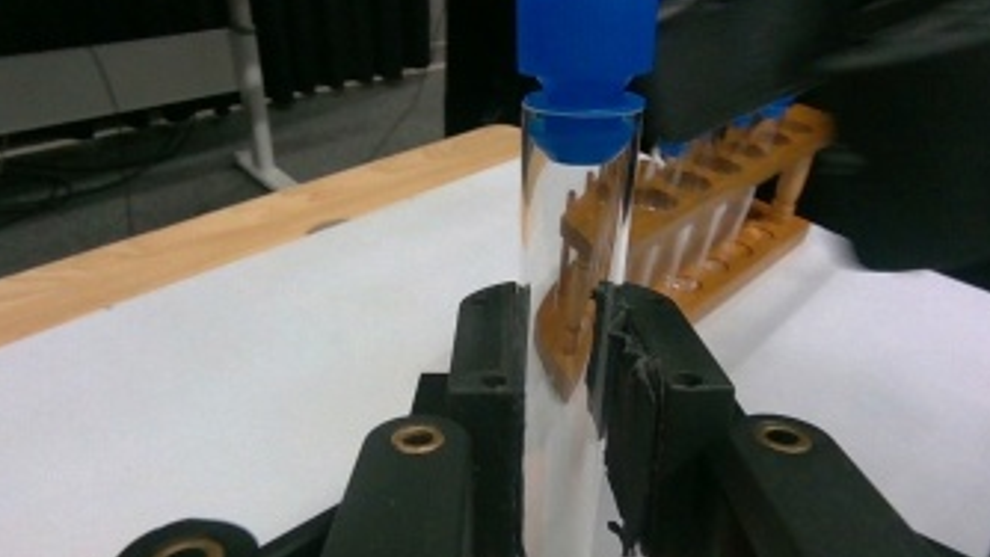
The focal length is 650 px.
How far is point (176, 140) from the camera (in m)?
1.952
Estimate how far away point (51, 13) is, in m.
1.551
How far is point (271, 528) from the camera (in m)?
0.237
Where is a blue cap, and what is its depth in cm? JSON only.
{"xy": [585, 10], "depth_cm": 5.8}
